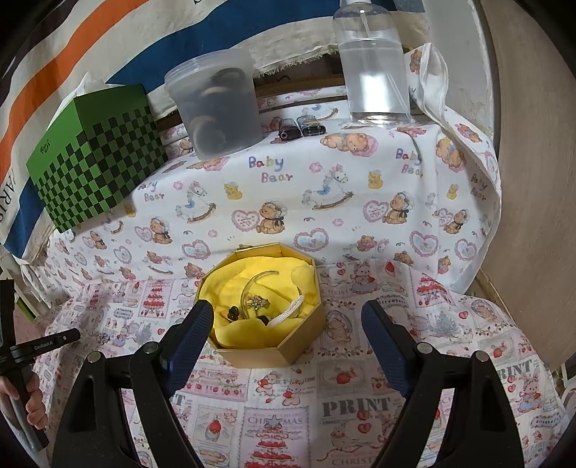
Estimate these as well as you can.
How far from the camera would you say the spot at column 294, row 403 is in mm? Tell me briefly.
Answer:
Close to 137 millimeters.
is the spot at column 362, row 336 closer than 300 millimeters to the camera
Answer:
yes
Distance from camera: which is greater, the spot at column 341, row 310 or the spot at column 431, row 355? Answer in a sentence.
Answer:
The spot at column 341, row 310 is the farther one.
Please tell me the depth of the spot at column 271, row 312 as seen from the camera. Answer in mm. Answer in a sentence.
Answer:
It's roughly 202 millimeters from the lens.
